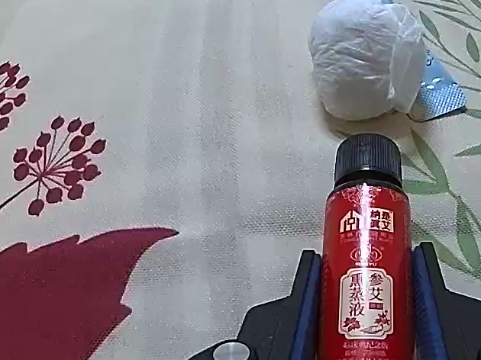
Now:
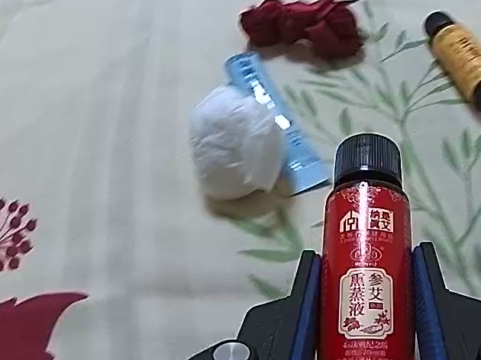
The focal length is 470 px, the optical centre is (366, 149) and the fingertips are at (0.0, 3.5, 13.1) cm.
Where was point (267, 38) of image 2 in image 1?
out of view
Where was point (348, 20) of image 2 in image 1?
out of view
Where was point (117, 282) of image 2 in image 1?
[216, 215]
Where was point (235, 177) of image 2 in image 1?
[373, 92]
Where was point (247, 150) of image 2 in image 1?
[394, 60]
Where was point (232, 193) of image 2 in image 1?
[366, 111]
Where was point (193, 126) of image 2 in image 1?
[319, 32]
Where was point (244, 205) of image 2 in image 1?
[373, 128]
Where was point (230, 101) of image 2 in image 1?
[369, 5]
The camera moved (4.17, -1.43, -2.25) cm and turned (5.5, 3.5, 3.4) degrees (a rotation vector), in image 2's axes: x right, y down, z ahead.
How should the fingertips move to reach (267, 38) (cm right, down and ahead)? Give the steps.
In image 1: out of view, so can't triangulate
Estimated depth ≈ 26.2 cm
Right of the camera ≈ -5.7 cm
Down from the camera ≈ -6.4 cm
Offset = (right, down, depth) - fingertips = (-5.7, -6.4, 26.2) - (0.0, 3.5, 13.1) = (-5.7, -9.9, 13.1) cm
Between the fingers? no
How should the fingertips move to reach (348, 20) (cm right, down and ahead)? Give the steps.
In image 1: out of view, so can't triangulate
Estimated depth ≈ 25.2 cm
Right of the camera ≈ -1.0 cm
Down from the camera ≈ -7.1 cm
Offset = (right, down, depth) - fingertips = (-1.0, -7.1, 25.2) - (0.0, 3.5, 13.1) = (-1.0, -10.6, 12.1) cm
Between the fingers? no
